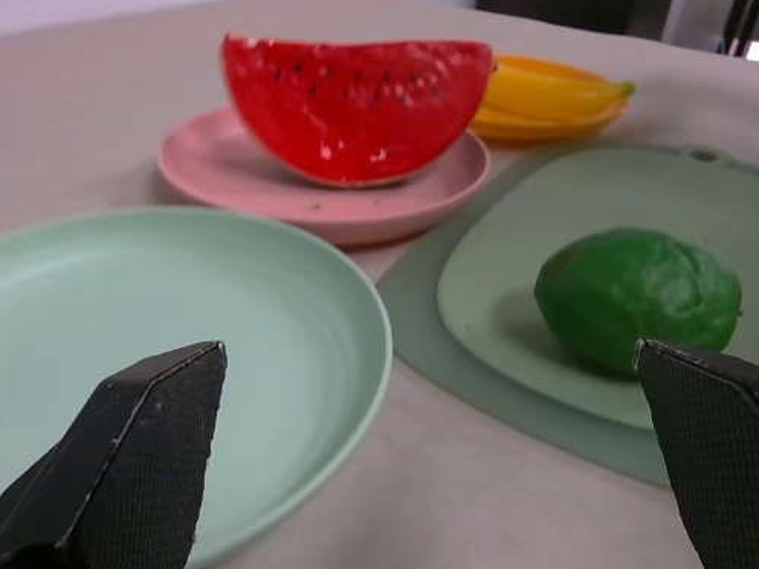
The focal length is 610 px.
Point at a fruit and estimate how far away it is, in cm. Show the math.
Location: (352, 115)
Edges: (237, 111), (472, 115)
Span in the image = sqrt((472 - 237)**2 + (115 - 111)**2) = 235 px
True span ~ 13.3 cm
Depth = focal length * true span / span in the image = 610 * 13.3 / 235 = 34.5 cm
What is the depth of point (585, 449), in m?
0.199
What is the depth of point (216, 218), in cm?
27.9
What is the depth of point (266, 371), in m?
0.222
